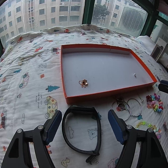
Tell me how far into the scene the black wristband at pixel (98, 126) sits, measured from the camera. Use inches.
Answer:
Roughly 4.8 in.
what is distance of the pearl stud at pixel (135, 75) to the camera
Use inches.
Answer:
9.0 in from the camera.
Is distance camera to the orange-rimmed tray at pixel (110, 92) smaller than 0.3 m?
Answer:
Yes.
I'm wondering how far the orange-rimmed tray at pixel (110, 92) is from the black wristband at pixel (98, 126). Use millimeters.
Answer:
69 mm
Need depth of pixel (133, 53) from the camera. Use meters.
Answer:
About 0.287 m from the camera.
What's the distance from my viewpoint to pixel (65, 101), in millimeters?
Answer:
153 mm or so.
